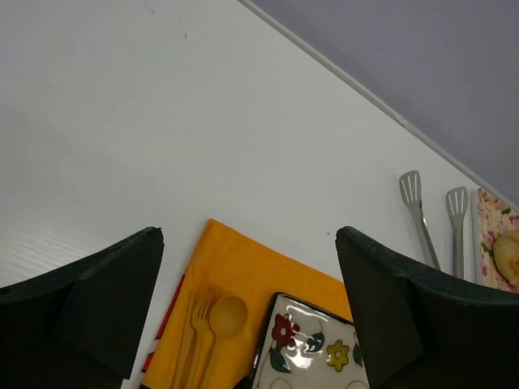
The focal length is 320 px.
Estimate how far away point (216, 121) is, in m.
0.41
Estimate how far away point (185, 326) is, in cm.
31.1
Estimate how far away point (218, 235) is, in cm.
35.4
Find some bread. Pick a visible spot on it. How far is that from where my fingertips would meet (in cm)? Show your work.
Where the fingertips would meet: pixel (249, 233), depth: about 14.9 cm
Bread: pixel (505, 249), depth: about 60.4 cm
Forward = object depth - fingertip depth = 60.4 - 14.9 = 45.5 cm
Right of the fingertips: about 47.5 cm
Down from the fingertips: about 8.0 cm
Total distance = sqrt(forward^2 + right^2 + down^2) = sqrt(45.5^2 + 47.5^2 + 8.0^2) = 66.3 cm
